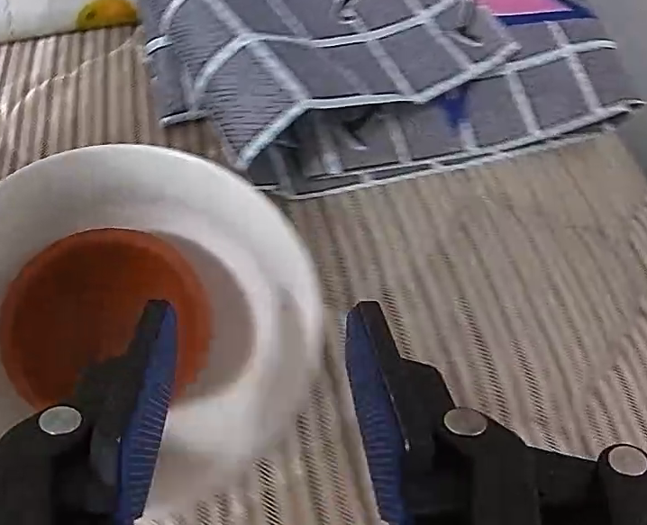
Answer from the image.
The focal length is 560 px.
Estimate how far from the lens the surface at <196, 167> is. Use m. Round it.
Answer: 0.18 m
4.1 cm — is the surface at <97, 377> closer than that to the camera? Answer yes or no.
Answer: no
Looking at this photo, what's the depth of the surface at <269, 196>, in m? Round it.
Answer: 0.25 m
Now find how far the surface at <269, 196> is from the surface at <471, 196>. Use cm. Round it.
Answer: 10 cm
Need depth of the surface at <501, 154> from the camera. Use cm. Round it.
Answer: 28 cm
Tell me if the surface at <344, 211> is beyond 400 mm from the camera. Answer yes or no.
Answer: no
